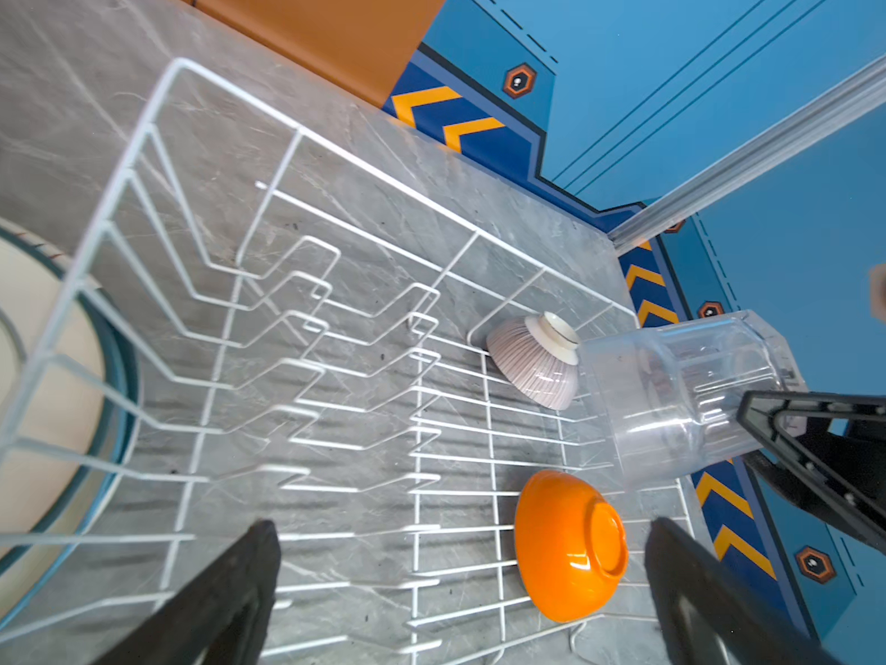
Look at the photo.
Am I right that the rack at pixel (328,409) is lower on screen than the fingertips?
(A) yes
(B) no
B
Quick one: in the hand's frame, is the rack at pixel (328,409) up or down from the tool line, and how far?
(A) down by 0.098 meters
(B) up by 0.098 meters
A
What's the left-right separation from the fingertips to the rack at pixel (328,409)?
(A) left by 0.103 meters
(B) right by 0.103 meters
A
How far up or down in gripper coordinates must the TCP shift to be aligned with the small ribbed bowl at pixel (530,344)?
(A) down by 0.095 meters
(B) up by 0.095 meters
A
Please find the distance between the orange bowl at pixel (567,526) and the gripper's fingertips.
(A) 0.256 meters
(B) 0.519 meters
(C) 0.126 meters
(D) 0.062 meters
A
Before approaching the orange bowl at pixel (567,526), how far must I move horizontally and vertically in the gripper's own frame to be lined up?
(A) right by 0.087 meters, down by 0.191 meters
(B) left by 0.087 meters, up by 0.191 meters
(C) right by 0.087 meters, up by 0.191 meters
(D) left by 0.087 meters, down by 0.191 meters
A
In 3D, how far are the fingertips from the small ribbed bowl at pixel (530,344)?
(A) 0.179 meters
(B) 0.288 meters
B
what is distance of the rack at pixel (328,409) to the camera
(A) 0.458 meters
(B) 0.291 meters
B
